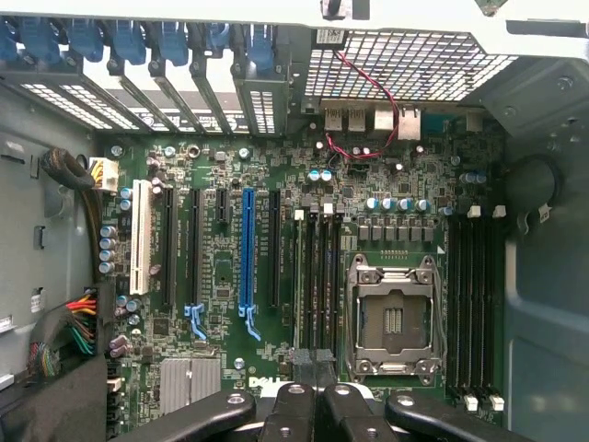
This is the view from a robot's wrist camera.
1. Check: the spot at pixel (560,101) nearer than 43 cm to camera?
yes
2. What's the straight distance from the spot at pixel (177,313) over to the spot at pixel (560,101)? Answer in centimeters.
Around 29.0 cm, point to point.
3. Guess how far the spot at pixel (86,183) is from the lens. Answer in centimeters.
Approximately 23.9 cm.
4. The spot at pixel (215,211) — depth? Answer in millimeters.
Depth: 288 mm.
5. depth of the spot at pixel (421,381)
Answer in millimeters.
It's roughly 290 mm from the lens.
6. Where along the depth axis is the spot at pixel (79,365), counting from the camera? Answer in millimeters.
About 231 mm from the camera.
